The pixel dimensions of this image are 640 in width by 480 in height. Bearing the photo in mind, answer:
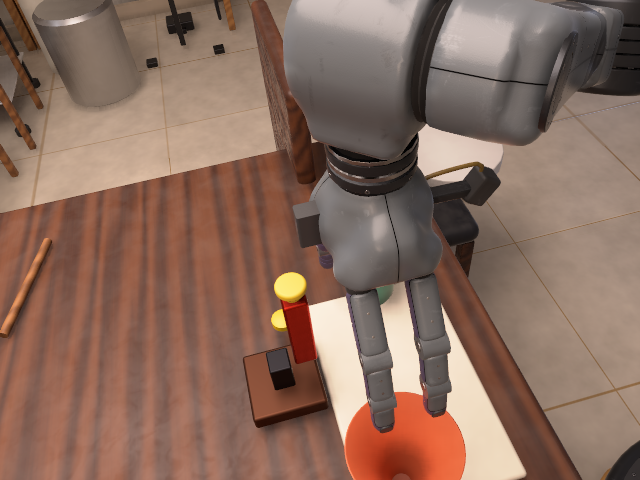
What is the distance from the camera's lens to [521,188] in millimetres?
2161

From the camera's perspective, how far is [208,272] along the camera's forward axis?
39.47 inches

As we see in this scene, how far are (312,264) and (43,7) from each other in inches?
94.01

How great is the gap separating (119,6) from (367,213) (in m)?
3.653

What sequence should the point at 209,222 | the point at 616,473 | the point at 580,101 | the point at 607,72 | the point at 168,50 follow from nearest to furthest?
the point at 607,72, the point at 209,222, the point at 616,473, the point at 580,101, the point at 168,50

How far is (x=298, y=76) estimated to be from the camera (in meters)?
0.289

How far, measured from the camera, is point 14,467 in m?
0.785

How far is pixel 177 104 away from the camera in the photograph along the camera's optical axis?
2787 mm

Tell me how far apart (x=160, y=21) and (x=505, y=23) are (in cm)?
362.4

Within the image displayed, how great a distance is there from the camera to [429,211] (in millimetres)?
377

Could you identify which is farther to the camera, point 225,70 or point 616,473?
point 225,70

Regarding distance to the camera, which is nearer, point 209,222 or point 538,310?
point 209,222

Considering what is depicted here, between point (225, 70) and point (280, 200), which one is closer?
point (280, 200)

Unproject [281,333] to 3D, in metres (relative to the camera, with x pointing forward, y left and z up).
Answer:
(0.900, 0.063, -0.154)

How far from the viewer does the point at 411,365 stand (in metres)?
0.827

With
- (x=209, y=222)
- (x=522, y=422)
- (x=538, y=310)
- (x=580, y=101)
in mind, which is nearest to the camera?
(x=522, y=422)

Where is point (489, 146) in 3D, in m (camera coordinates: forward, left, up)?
(1.539, -0.478, 0.263)

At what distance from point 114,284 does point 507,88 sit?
89.7 cm

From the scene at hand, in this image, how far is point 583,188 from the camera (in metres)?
2.132

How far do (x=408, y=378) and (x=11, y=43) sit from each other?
292.9 cm

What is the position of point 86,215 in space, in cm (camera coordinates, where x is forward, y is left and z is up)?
(113.7, 48.6, 5.1)

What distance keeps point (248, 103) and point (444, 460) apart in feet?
8.007

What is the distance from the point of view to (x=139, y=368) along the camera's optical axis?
2.880 feet
